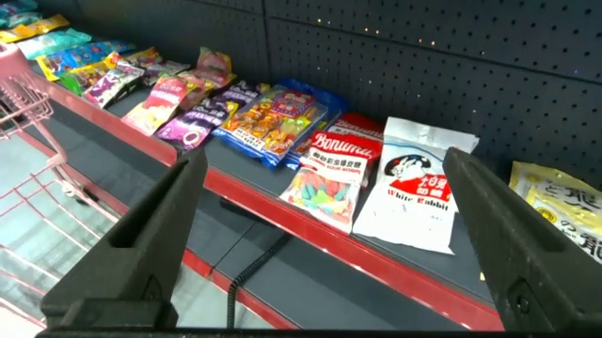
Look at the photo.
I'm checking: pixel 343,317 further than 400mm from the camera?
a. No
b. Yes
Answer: b
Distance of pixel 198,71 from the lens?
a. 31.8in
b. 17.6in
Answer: a
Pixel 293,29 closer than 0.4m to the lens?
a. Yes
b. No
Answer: b
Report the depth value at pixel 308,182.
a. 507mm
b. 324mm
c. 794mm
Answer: a
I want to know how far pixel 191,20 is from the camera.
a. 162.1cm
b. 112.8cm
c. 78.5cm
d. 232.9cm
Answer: c
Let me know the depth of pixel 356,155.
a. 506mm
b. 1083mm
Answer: a
